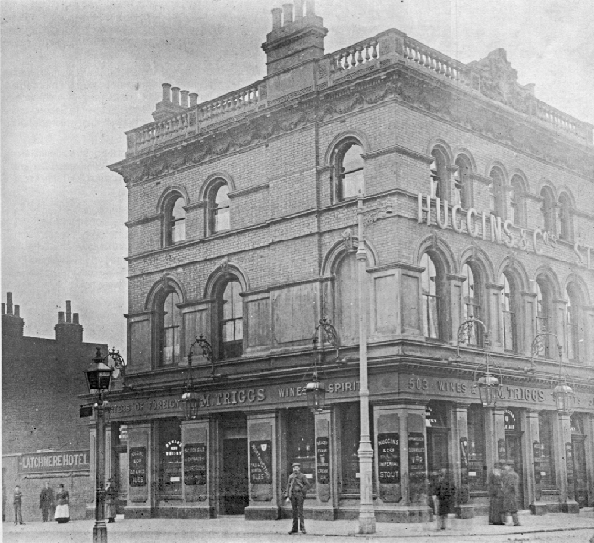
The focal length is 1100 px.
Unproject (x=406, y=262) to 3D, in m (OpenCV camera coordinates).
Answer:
(2.81, -0.22, 28.31)

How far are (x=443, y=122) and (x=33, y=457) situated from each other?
17.8 metres

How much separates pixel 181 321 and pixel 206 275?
5.84 ft

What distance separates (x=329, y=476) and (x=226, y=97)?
464 inches

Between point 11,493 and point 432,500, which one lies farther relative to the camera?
point 11,493

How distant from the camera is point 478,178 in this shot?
30750 mm

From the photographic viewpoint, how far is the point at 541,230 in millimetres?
32531

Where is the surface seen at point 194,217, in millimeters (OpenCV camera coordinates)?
(-3155, -1669, 33812)

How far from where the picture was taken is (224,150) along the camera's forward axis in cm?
3300

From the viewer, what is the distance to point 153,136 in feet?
116

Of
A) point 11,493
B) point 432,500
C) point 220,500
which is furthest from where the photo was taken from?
point 11,493

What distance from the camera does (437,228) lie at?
29.4 m

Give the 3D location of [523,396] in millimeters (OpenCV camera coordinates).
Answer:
(6399, 3529, 31172)

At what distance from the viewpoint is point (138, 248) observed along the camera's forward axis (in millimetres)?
35156

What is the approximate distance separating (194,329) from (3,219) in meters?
8.53

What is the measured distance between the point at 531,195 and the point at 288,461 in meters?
10.6

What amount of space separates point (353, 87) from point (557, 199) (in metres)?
8.19

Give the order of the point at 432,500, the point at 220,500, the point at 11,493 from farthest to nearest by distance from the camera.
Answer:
the point at 11,493 → the point at 220,500 → the point at 432,500

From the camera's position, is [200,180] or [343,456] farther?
[200,180]

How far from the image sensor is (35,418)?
119ft

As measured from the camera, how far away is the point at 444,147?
98.4ft

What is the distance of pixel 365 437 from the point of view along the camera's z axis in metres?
24.8

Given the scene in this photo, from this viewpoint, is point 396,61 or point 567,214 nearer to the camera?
point 396,61
